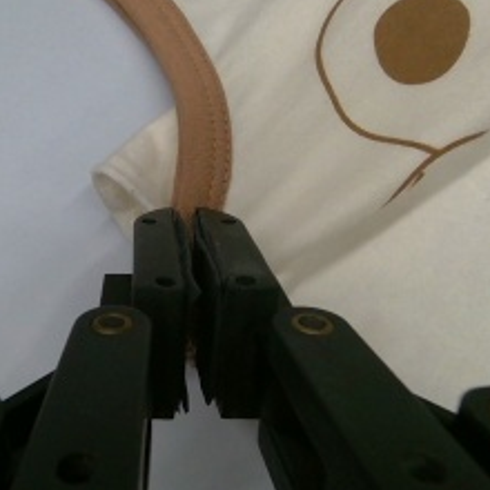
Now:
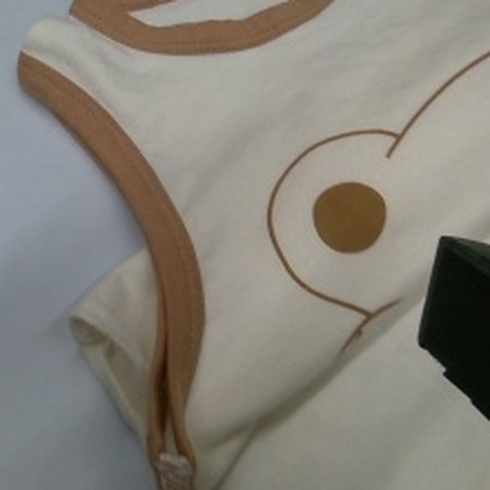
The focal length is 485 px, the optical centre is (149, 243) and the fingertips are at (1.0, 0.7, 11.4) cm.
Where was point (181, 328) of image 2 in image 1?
[199, 186]
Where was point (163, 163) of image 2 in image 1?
[195, 7]
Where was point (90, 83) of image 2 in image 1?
out of view
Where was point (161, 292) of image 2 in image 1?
[180, 147]
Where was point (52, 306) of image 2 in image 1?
[81, 175]
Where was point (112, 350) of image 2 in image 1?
[140, 215]
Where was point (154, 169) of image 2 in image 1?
[184, 14]
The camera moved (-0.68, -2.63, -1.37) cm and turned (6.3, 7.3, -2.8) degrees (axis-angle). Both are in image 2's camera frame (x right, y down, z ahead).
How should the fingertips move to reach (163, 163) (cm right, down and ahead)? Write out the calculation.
Same point in image 1: (195, 7)
Lens distortion: small
Without the rotation = (195, 7) rotated by (-6.3, -7.3, 2.8) degrees = (142, 72)
Disparity in y = 72 - 163 = -91 px
Pixels from centre = 72 - 243 = -171 px
Depth = (focal length * move down - pixels from centre * move ahead) / disparity = (485 * (-2.63) - (-171) * (-1.37)) / (-91) = (-1275.55 - 234.27) / (-91) = -1509.82 / (-91) = 16.6 cm
Right of the camera = (x - centre x) * depth / focal length = (163 - 149) * 16.6 / 485 = 0.5 cm
Down from the camera = (y - centre y) * depth / focal length = (163 - 243) * 16.6 / 485 = -2.7 cm
Offset = (right, down, depth) - fingertips = (0.5, -2.7, 16.6) - (1.0, 0.7, 11.4) = (-0.5, -3.4, 5.2) cm
Would closing now pinch that exact spot? no
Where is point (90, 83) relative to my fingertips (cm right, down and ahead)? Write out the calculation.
Same point in image 1: out of view, so can't triangulate
Estimated depth ~ 17.9 cm
Right of the camera = (x - centre x) * depth / focal length = (90 - 149) * 17.9 / 485 = -2.2 cm
Down from the camera = (y - centre y) * depth / focal length = (83 - 243) * 17.9 / 485 = -5.9 cm
Offset = (right, down, depth) - fingertips = (-2.2, -5.9, 17.9) - (1.0, 0.7, 11.4) = (-3.2, -6.6, 6.5) cm
Would closing now pinch that exact spot? no
